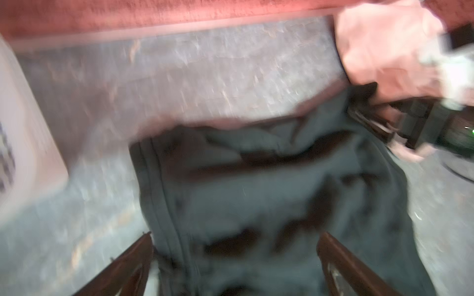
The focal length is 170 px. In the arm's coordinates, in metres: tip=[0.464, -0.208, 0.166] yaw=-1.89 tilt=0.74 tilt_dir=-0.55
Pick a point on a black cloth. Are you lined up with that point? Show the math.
Black cloth: at (244, 192)
Where the gripper would land if it went straight down: (214, 216)
Error right in the picture ≈ 0.038 m
Error up in the picture ≈ 0.025 m
Picture right, in the arm's axes = (cos(yaw), sin(yaw)) = (cos(-1.89), sin(-1.89)) = (-0.314, -0.949)
Picture up, in the arm's axes = (-sin(yaw), cos(yaw)) = (0.949, -0.314)
Move = error right × picture right + error up × picture up = 0.038 × (-0.314, -0.949) + 0.025 × (0.949, -0.314) = (0.012, -0.044) m
Goal = tip + move = (0.464, -0.208) + (0.012, -0.044) = (0.476, -0.252) m
Length of the move = √(0.012² + (-0.044)²) = 0.046 m
Lined up (within 0.02 m)? 0.046 ≥ 0.02, so no
